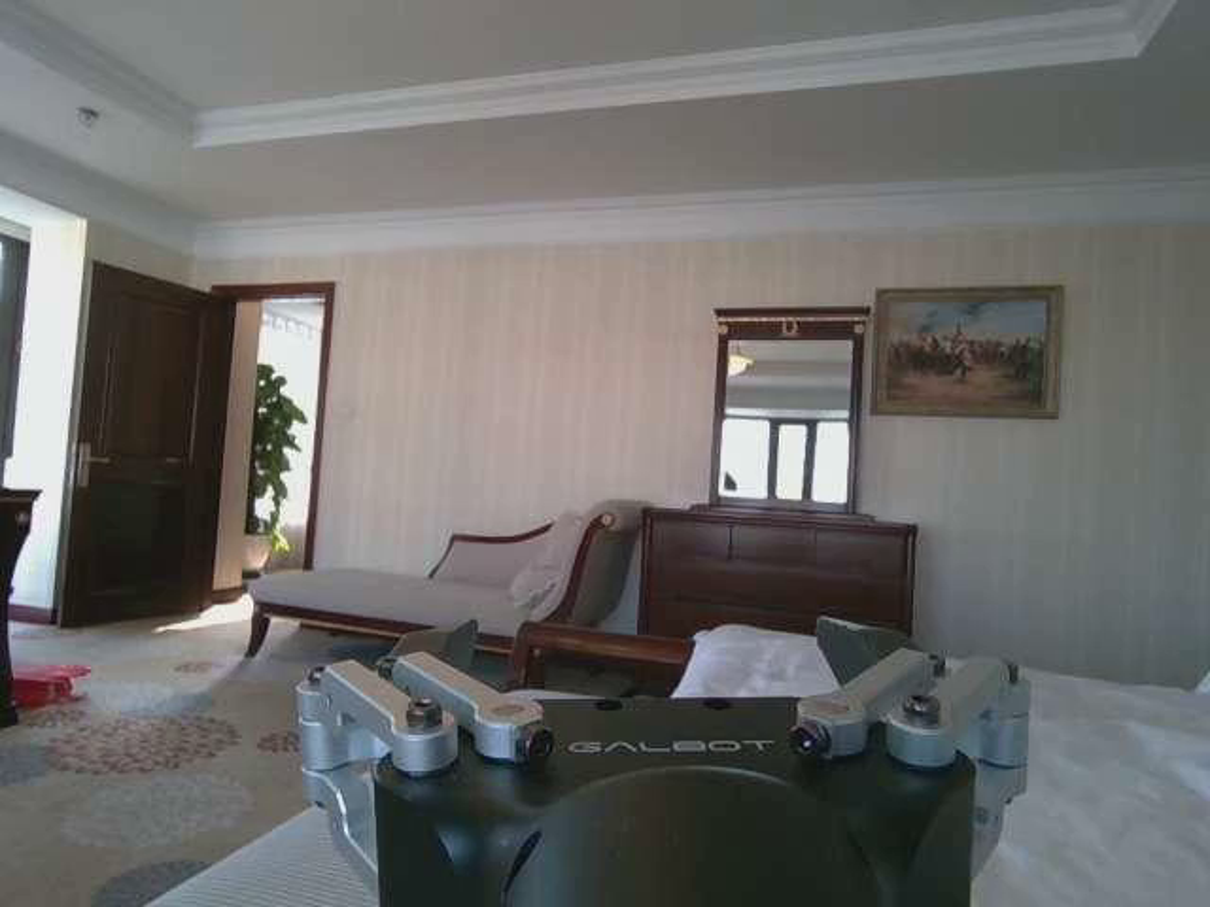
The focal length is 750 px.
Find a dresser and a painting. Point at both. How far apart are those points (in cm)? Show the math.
Dresser: at (759, 567), depth: about 317.7 cm
Painting: at (955, 350), depth: about 343.5 cm
Gap across the image: about 136.8 cm
Depth gap = 343.5 - 317.7 = 25.8 cm
Total distance = sqrt(gap across the image^2 + depth gap^2) = sqrt(136.8^2 + 25.8^2) = 139.2 cm
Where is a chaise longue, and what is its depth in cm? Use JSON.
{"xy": [560, 571], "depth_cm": 324.3}
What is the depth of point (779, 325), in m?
3.60
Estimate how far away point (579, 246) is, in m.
4.00
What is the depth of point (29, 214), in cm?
397.5
